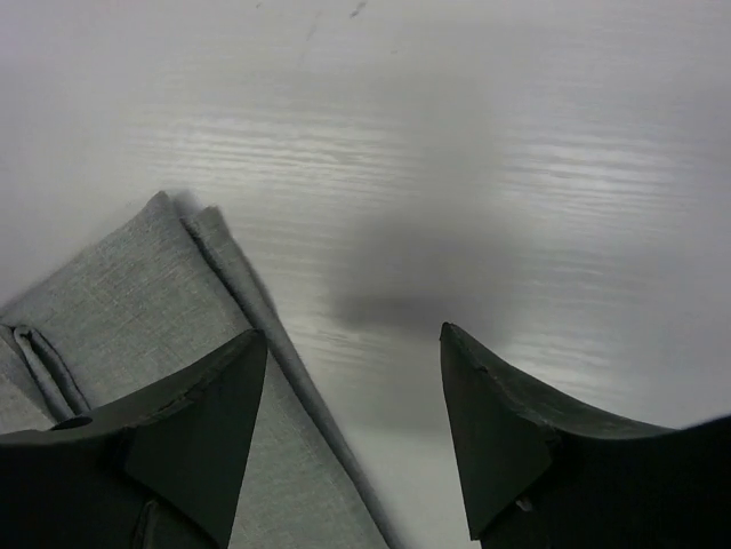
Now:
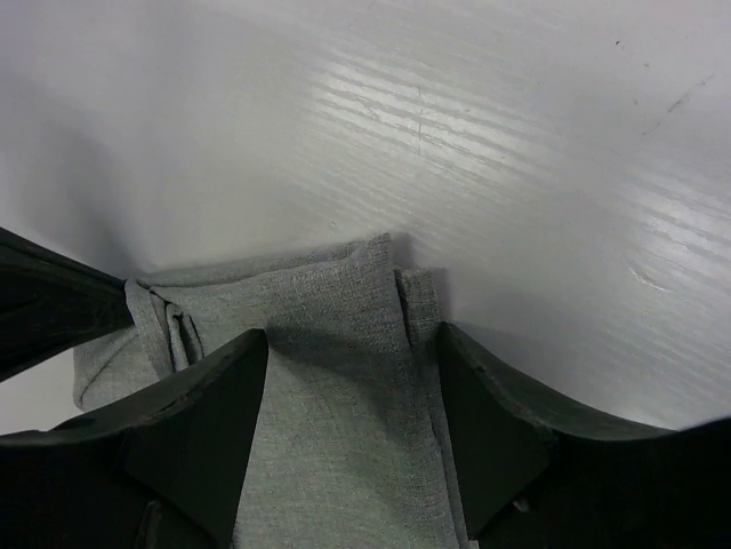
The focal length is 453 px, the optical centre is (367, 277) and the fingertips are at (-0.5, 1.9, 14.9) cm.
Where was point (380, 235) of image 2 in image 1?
[156, 193]
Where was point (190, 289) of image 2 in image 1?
[24, 300]
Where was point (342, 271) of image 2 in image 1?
[131, 227]
